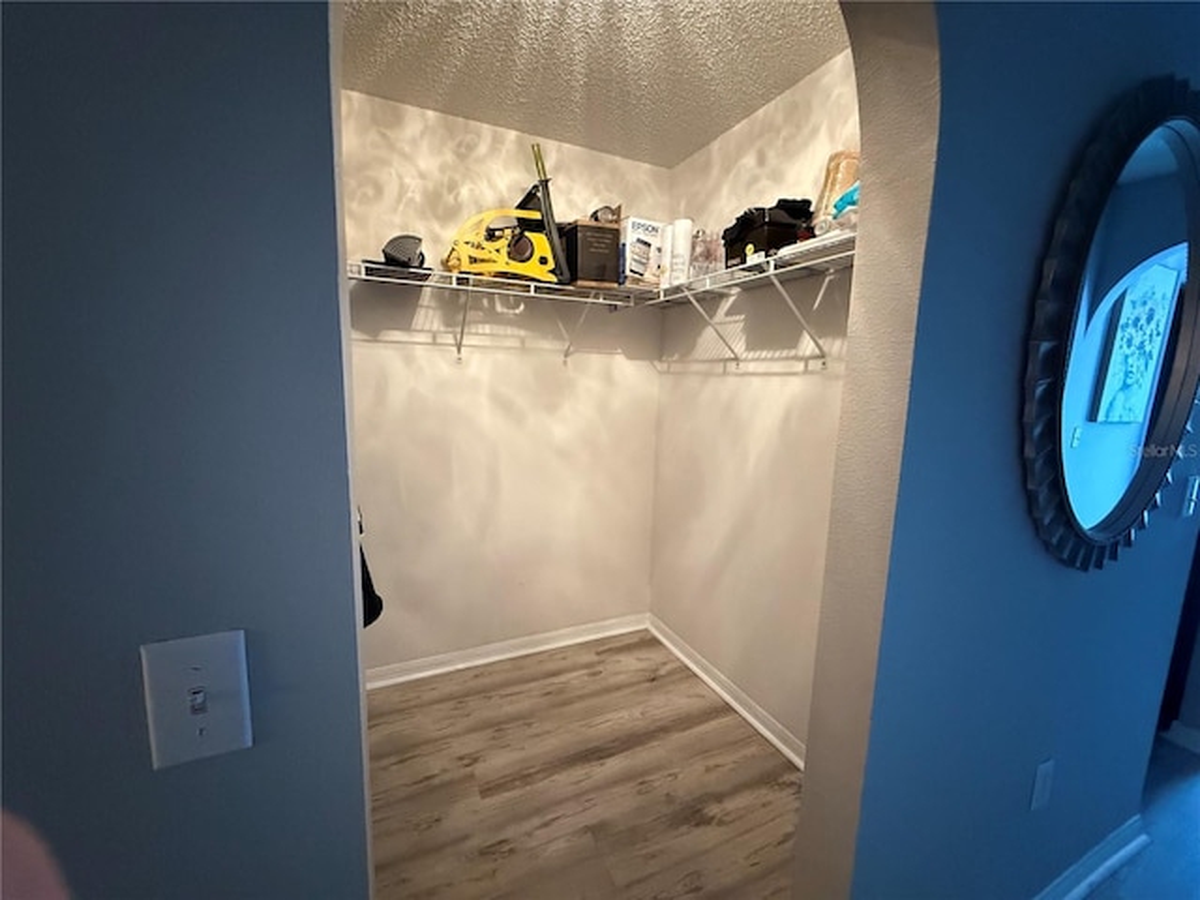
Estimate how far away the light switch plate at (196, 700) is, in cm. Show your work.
Edges: (192, 636), (204, 759)
Physical size ≈ 12.0 cm
Size in the image = √((204 - 192)² + (759 - 636)²) = 124 px
Focal length ≈ 500 px
Depth = focal length · physical size / size in the image = 500 · 12.0 / 124 = 48.4 cm
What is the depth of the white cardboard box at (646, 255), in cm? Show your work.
Edges: (644, 219), (638, 285)
Physical size ≈ 27.8 cm
Size in the image = √((644 - 638)² + (285 - 219)²) = 66 px
Depth = focal length · physical size / size in the image = 500 · 27.8 / 66 = 210.6 cm
